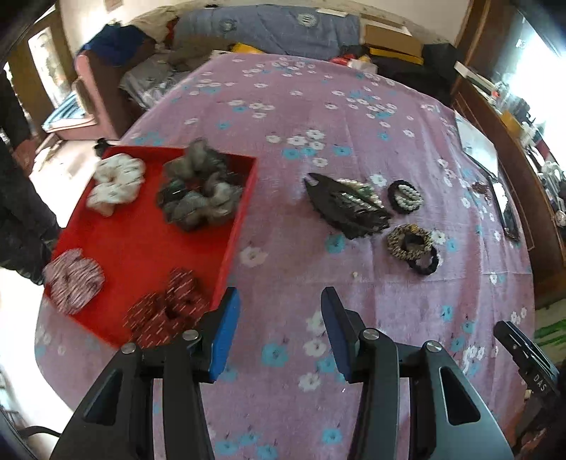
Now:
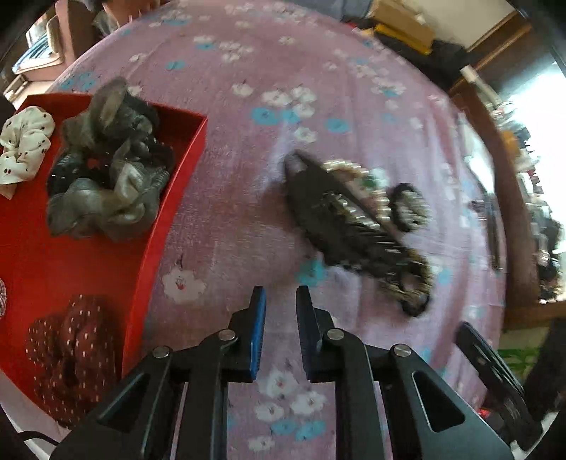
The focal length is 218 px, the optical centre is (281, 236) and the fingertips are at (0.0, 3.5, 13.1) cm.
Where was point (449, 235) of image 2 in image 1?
[449, 214]
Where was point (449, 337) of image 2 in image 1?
[468, 297]
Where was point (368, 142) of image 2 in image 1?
[367, 157]
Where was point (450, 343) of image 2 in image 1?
[470, 303]
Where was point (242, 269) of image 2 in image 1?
[289, 244]
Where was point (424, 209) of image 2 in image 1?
[416, 195]
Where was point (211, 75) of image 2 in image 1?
[250, 131]
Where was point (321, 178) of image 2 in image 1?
[334, 186]
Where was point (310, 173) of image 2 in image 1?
[323, 182]
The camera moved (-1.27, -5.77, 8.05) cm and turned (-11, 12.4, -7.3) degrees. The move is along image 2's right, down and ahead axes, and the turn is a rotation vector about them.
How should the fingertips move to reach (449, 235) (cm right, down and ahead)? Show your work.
Same point in image 1: (449, 214)
Lens distortion: too large to triangulate
Estimated depth ≈ 22.0 cm
Right of the camera ≈ 21.6 cm
Down from the camera ≈ -0.1 cm
Offset = (right, down, depth) − fingertips = (21.6, -0.1, 22.0) − (0.0, 3.5, 13.1) = (21.6, -3.6, 8.9) cm
Between the fingers? no
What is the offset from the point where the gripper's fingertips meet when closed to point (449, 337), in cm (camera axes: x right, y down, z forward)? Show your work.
Same point in image 1: (468, 297)
Lens distortion: too large to triangulate
Estimated depth ≈ 18.7 cm
Right of the camera ≈ 20.8 cm
Down from the camera ≈ 12.5 cm
Offset = (right, down, depth) − fingertips = (20.8, 12.5, 18.7) − (0.0, 3.5, 13.1) = (20.8, 9.0, 5.6) cm
Between the fingers? no
